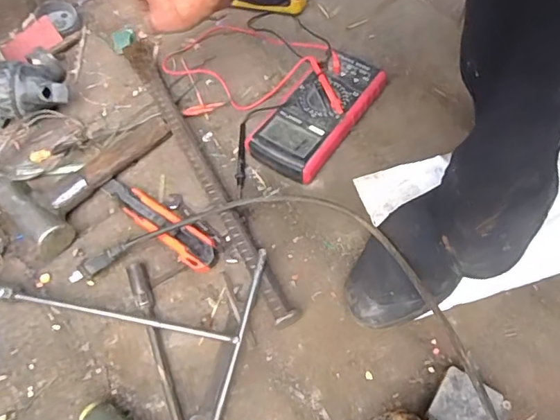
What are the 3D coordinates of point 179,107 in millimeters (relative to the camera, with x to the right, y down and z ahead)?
(-126, -130, 669)

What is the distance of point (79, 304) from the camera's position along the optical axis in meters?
0.54

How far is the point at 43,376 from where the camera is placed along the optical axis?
1.707ft

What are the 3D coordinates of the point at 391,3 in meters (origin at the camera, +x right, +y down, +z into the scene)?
(0.167, -0.305, 0.748)

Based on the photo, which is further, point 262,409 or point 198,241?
point 198,241

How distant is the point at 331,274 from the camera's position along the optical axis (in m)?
0.54

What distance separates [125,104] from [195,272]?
0.27m

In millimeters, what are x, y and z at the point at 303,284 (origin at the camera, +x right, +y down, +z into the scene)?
(26, 78, 535)

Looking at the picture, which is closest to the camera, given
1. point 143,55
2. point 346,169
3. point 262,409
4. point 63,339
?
point 262,409

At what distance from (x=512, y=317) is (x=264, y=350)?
0.25 m

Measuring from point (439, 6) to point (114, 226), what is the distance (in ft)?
1.79

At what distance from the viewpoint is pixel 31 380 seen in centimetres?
52.0

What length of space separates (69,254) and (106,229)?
46 millimetres

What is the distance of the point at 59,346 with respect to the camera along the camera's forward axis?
0.54 meters

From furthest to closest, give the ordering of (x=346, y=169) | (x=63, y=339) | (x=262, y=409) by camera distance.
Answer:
1. (x=346, y=169)
2. (x=63, y=339)
3. (x=262, y=409)

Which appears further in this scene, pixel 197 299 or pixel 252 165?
pixel 252 165

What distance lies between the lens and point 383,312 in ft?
1.58

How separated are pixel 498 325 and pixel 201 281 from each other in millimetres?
310

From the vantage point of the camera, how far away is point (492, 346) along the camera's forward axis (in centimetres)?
48.6

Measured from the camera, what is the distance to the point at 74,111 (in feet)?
2.27

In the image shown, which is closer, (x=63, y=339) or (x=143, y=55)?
(x=63, y=339)

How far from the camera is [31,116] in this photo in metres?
0.66

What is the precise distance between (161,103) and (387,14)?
0.35 m
